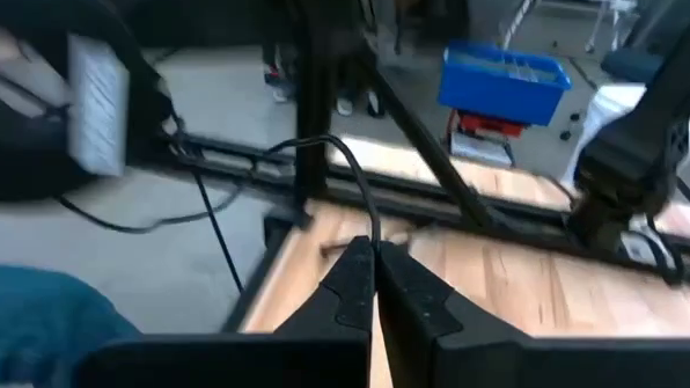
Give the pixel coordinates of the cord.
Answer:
[375,225]

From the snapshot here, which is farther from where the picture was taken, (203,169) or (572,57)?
(572,57)

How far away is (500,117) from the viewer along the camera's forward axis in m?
1.78

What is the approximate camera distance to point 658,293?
429mm

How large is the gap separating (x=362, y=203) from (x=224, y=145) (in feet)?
0.76

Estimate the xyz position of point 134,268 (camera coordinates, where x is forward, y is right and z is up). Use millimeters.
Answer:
(1297, -738, -260)

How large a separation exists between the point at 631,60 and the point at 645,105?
2274 mm

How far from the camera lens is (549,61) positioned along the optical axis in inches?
74.39

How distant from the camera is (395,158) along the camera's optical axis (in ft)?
1.97

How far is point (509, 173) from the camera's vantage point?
604mm

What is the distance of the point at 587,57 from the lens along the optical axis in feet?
12.38

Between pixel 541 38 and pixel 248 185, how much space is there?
4305 mm

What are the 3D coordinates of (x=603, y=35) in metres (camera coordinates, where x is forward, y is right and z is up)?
(3.972, 2.752, 1.689)

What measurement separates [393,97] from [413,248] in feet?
0.58

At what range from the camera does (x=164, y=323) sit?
1.15m

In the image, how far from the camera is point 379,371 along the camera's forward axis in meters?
0.33

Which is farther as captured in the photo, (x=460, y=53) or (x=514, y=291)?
(x=460, y=53)

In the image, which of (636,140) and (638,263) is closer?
(636,140)
